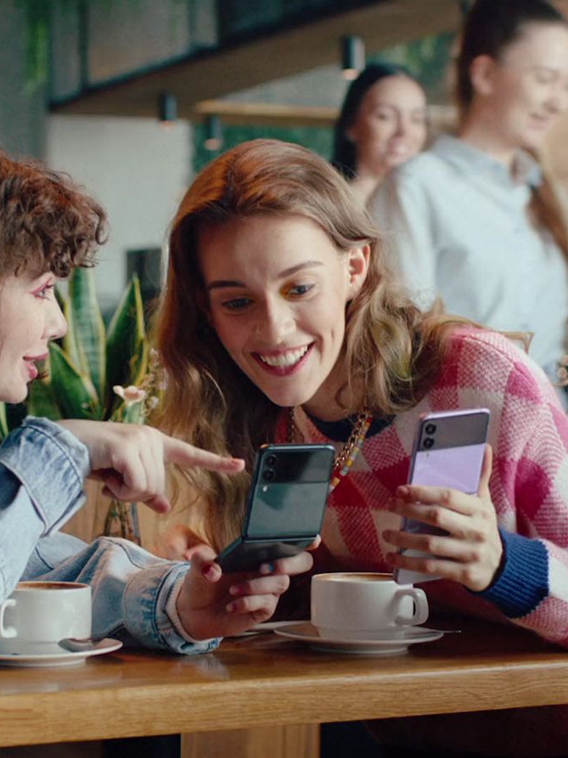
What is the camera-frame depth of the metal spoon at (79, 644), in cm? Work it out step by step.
Edges: (57, 644), (101, 642)
Actual size parallel to the image plane ≈ 4.1 cm
Size in pixels = √((101 - 57)² + (644 - 642)²) = 44 px
Focal length ≈ 1390 px
Distance = focal length · actual size / size in pixels = 1390 · 4.1 / 44 = 129.5 cm
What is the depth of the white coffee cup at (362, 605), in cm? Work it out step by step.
Edges: (310, 605), (428, 605)
Actual size parallel to the image plane ≈ 11.8 cm
Size in pixels = 428 - 310 = 118 px
Distance = focal length · actual size / size in pixels = 1390 · 11.8 / 118 = 139.0 cm
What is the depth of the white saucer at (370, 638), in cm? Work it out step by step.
Edges: (272, 631), (441, 638)
Actual size parallel to the image plane ≈ 16.5 cm
Size in pixels = √((441 - 272)² + (638 - 631)²) = 169 px
Distance = focal length · actual size / size in pixels = 1390 · 16.5 / 169 = 135.7 cm
